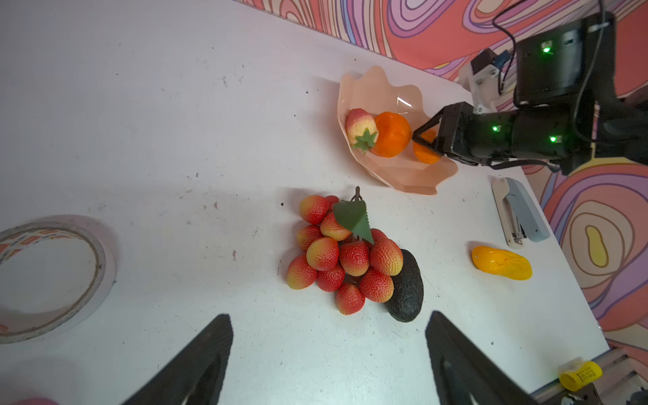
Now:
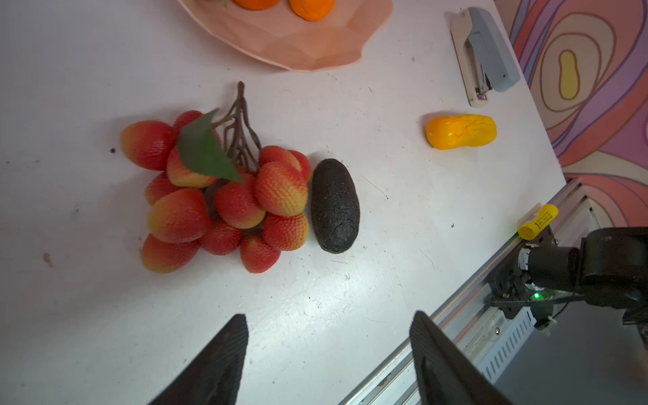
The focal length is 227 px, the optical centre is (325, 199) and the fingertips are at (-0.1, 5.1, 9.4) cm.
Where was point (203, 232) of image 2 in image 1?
[330, 268]
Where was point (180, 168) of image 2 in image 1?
[332, 226]
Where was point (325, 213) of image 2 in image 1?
[400, 285]
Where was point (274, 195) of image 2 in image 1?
[387, 257]
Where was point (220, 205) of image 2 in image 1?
[346, 254]
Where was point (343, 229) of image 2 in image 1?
[411, 302]
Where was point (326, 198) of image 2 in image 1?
[402, 275]
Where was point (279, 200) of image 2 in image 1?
[389, 261]
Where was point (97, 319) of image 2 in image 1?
[244, 304]
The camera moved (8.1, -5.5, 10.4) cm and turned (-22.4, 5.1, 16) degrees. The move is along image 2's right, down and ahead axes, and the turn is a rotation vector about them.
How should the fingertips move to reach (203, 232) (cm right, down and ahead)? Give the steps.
In image 1: (330, 268)
Lens distortion: small
Corrected for the turn = (330, 268) rotated by (22.4, -5.1, -16) degrees = (316, 177)
Parallax in x = 316 - 203 = 113 px
Pixels from centre = 316 - 325 = -9 px
Depth = (focal length · move right - pixels from centre · move ahead) / parallax = (227 · 8.1 - (-9) · 10.4) / 113 = (1838.7 - (-93.6)) / 113 = 1932.3 / 113 = 17.1 cm
Right of the camera ≈ -9.2 cm
Down from the camera ≈ 2.3 cm
From the fingertips = (right, down, depth) - fingertips = (-9.2, 2.3, 17.1) - (-0.1, 5.1, 9.4) = (-9.1, -2.8, 7.7) cm
Between the fingers? no
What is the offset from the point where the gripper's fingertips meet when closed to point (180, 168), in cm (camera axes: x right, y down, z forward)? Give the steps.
In image 1: (332, 226)
Lens distortion: small
Corrected for the turn = (332, 226) rotated by (22.4, -5.1, -16) degrees = (306, 136)
Parallax in x = 306 - 180 = 126 px
Pixels from centre = 306 - 325 = -19 px
Depth = (focal length · move right - pixels from centre · move ahead) / parallax = (227 · 8.1 - (-19) · 10.4) / 126 = (1838.7 - (-197.6)) / 126 = 2036.3 / 126 = 16.2 cm
Right of the camera ≈ -10.4 cm
Down from the camera ≈ -2.0 cm
From the fingertips = (right, down, depth) - fingertips = (-10.4, -2.0, 16.2) - (-0.1, 5.1, 9.4) = (-10.3, -7.1, 6.8) cm
Between the fingers? no
